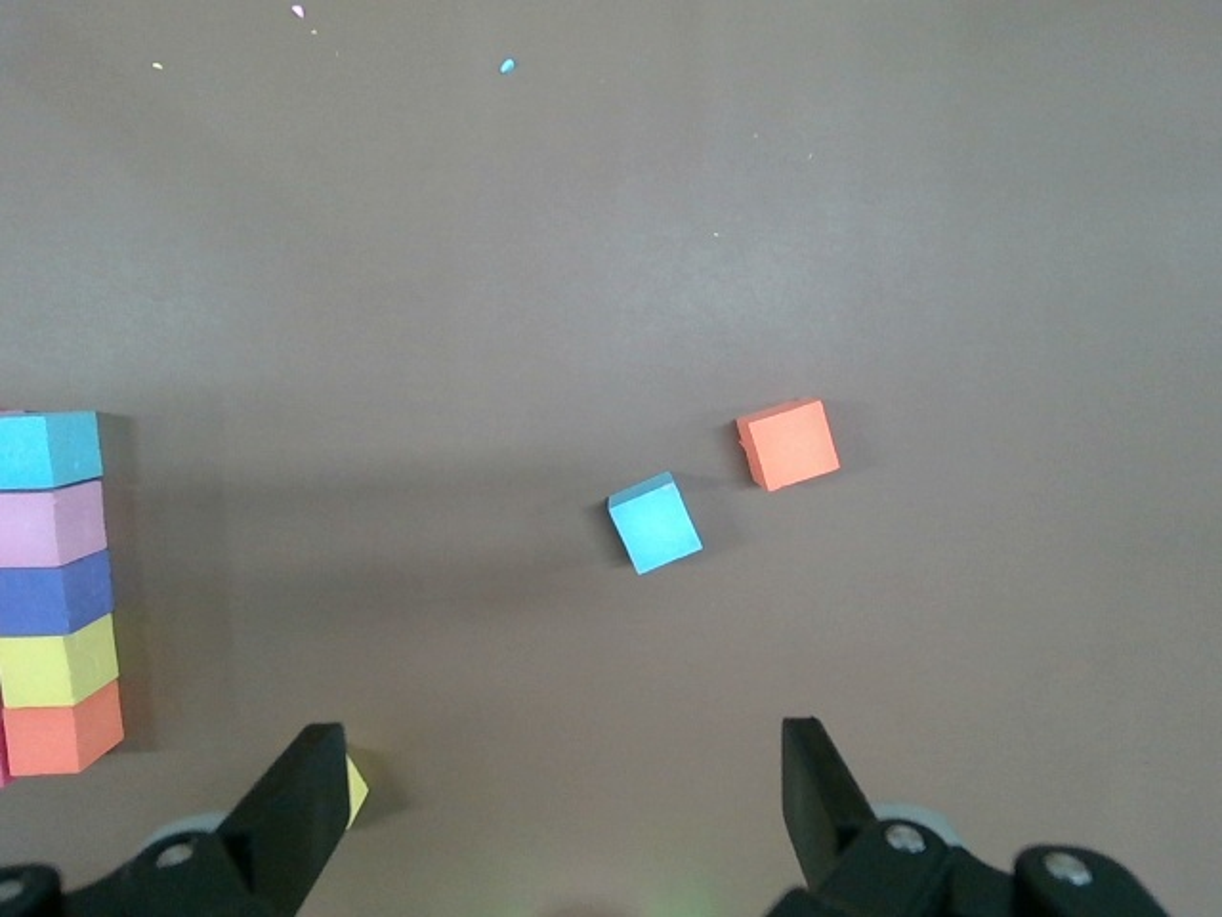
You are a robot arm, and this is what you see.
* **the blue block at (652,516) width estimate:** 5.8 centimeters.
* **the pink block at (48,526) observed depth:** 60.2 centimeters.
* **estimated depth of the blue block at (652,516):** 60.5 centimeters.
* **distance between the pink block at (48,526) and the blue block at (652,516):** 49.6 centimeters.
